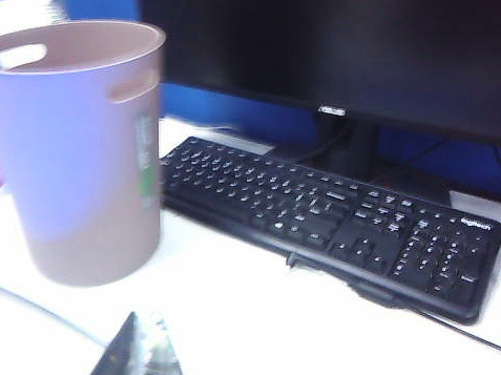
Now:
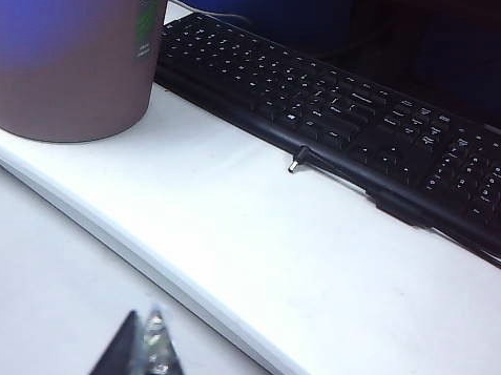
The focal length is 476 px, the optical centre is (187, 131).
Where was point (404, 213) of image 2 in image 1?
[379, 298]
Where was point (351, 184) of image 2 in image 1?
[334, 278]
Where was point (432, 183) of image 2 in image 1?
[399, 268]
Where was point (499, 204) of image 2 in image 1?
[456, 278]
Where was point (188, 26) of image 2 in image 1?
[185, 152]
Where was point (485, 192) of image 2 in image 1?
[444, 269]
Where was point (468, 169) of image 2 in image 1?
[429, 249]
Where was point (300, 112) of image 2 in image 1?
[286, 219]
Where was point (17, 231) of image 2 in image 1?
[72, 368]
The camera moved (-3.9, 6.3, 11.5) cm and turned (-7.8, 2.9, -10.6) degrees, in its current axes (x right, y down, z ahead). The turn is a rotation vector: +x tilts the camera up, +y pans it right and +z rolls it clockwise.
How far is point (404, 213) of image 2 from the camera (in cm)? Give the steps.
Same point in image 1: (379, 298)
Lens distortion: small
With the camera's turn undone = (379, 298) rotated by (7.8, -2.9, 10.6) degrees = (318, 254)
Disparity in x = 318 - 404 = -86 px
Pixels from centre = 318 - 187 = 131 px
Depth = (focal length * move right - pixels from centre * move ahead) / disparity = (476 * (-3.9) - 131 * 11.5) / (-86) = (-1856.4 - 1506.5) / (-86) = -3362.9 / (-86) = 39.1 cm
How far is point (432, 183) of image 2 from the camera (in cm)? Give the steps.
Same point in image 1: (399, 268)
Lens distortion: small
With the camera's turn undone = (399, 268) rotated by (7.8, -2.9, 10.6) degrees = (343, 231)
Disparity in x = 343 - 432 = -89 px
Pixels from centre = 343 - 187 = 156 px
Depth = (focal length * move right - pixels from centre * move ahead) / disparity = (476 * (-3.9) - 156 * 11.5) / (-89) = (-1856.4 - 1794) / (-89) = -3650.4 / (-89) = 41.0 cm
